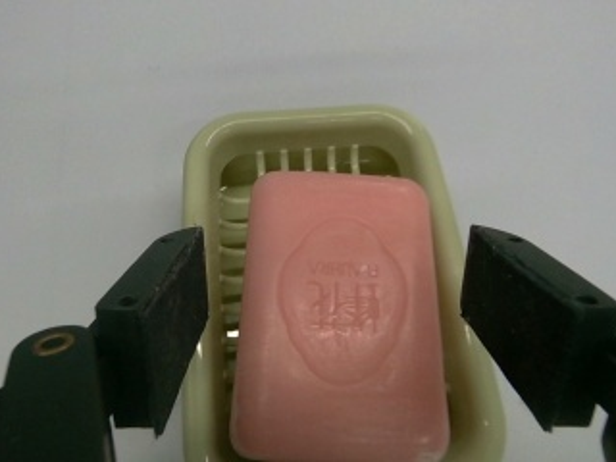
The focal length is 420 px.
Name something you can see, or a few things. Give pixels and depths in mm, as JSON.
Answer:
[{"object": "pink soap bar", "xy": [341, 318], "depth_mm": 105}, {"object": "small cream-green soap dish", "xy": [205, 162], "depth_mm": 136}]

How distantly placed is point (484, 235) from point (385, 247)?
27mm

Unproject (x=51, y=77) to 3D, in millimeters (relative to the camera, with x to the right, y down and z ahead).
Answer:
(-116, -69, 183)

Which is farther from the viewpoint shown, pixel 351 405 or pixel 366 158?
pixel 366 158

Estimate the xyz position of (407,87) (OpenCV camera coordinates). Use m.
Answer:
(0.045, -0.065, 0.190)

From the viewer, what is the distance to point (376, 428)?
0.097 metres

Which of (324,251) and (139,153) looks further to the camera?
(139,153)

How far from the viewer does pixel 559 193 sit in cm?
17.4

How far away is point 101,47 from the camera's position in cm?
19.0

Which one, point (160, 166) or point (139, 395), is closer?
point (139, 395)

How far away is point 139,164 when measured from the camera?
0.169 metres

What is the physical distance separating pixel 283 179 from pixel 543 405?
0.081m

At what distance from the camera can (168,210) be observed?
0.162 metres

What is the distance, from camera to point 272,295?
0.107 m

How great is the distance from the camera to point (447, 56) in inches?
7.80

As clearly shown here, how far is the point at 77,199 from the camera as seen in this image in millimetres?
162

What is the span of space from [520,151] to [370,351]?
12.6 cm

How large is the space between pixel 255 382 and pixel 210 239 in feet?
0.159
